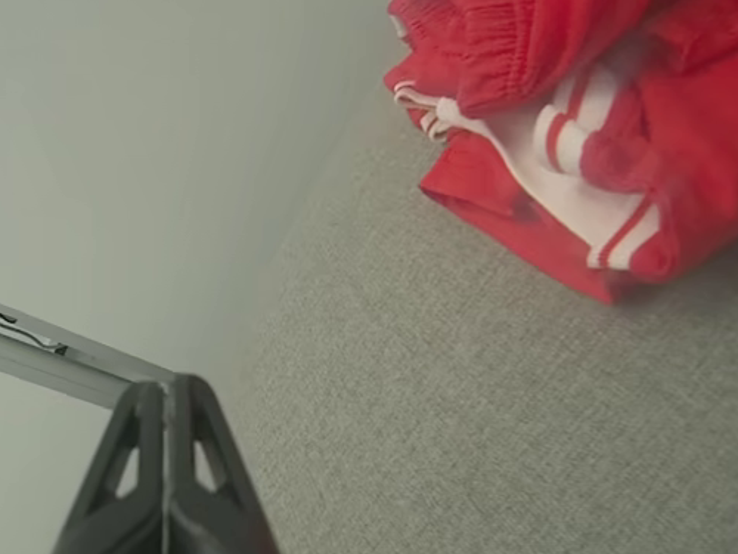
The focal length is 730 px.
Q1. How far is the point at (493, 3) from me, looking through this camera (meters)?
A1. 0.294 m.

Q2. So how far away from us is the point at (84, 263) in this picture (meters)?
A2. 0.696 m.

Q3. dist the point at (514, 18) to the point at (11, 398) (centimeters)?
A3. 63.5 cm.

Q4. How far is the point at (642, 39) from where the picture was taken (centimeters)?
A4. 28.3 cm.

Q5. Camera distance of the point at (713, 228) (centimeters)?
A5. 23.8 cm.

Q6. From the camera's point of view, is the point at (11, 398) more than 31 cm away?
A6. Yes.

